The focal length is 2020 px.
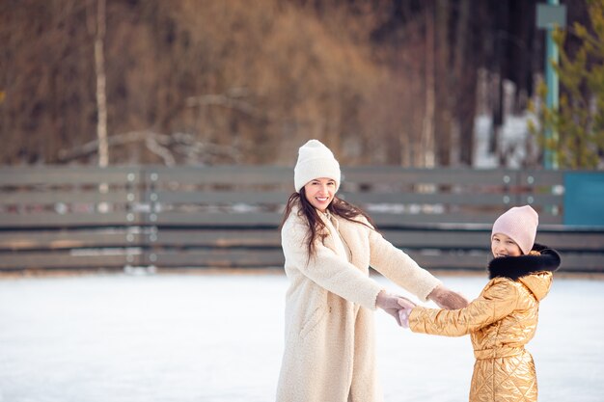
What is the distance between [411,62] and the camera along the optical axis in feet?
200

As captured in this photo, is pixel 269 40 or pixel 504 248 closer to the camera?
pixel 504 248

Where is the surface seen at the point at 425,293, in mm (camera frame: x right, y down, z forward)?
(495, 370, 8077)

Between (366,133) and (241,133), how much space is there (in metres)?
5.07

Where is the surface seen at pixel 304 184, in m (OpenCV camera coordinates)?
(0.01, -0.06, 8.02)

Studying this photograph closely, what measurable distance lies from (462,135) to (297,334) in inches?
1928

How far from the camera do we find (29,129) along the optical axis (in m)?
34.2

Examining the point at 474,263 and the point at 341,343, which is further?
the point at 474,263

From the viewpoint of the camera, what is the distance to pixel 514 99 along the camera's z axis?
239 ft

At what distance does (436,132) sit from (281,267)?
26.3 m

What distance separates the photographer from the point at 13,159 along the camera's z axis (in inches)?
1328

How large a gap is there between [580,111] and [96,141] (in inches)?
448

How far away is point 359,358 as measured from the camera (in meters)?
7.80

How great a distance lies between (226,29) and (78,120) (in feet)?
10.7

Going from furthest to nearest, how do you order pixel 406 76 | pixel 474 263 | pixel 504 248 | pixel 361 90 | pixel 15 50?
pixel 406 76
pixel 361 90
pixel 15 50
pixel 474 263
pixel 504 248

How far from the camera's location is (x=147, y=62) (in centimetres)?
3575

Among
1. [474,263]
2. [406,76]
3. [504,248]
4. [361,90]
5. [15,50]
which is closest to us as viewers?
[504,248]

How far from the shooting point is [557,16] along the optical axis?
84.5ft

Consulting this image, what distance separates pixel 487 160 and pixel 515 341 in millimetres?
54133

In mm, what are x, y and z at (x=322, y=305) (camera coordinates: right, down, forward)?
(80, 399, 7759)

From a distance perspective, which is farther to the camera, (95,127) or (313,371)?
(95,127)

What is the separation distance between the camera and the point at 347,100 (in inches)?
1554

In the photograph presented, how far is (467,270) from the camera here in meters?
23.3
